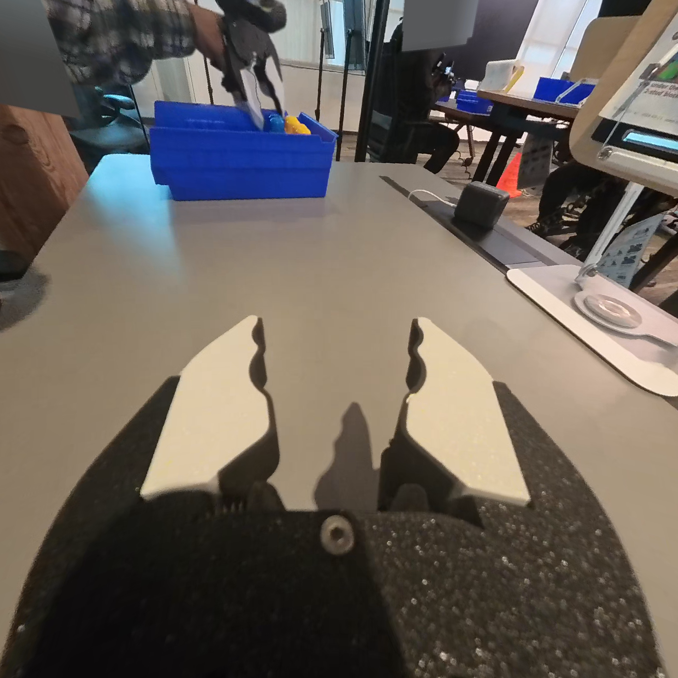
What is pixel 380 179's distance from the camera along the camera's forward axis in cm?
67.8

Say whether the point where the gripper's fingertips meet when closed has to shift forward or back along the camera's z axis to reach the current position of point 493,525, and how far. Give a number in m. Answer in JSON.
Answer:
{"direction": "back", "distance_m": 0.089}

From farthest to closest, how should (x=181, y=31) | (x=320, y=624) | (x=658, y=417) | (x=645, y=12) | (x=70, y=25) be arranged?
(x=181, y=31) > (x=70, y=25) > (x=645, y=12) > (x=658, y=417) > (x=320, y=624)

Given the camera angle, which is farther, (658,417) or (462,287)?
(462,287)

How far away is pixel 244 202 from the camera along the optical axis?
49.6cm

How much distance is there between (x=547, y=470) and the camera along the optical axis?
0.064 metres

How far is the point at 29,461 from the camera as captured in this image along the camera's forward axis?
0.178 m

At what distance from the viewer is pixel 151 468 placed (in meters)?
0.063

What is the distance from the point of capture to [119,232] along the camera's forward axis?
380 millimetres

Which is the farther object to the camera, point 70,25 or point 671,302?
point 671,302

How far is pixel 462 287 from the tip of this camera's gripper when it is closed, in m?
0.293

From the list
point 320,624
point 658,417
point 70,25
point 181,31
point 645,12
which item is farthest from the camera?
point 181,31

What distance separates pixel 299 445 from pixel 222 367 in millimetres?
130

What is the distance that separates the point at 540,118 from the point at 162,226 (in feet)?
7.987

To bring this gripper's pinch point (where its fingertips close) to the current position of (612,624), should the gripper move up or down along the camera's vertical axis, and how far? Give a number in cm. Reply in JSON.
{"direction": "down", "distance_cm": 5.3}

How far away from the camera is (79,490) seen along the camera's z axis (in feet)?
0.193

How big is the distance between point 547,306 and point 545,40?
24.284ft

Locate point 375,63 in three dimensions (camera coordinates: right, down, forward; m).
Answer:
(0.138, -1.043, 1.075)

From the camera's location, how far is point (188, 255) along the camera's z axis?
36.0 cm

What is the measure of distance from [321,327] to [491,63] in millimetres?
3291

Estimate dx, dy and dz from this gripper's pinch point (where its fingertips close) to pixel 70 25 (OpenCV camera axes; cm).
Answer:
(-34.3, -39.2, 22.1)

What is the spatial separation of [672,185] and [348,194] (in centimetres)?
45.8

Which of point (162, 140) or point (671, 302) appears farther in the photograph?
point (671, 302)

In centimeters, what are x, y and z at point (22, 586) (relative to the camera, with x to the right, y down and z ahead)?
(-15.4, 12.0, 13.8)

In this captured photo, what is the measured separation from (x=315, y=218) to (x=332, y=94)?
5.247 metres

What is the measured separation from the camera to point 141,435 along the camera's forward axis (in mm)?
70

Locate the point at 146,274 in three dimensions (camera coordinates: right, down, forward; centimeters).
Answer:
(-21.9, -7.3, 32.4)
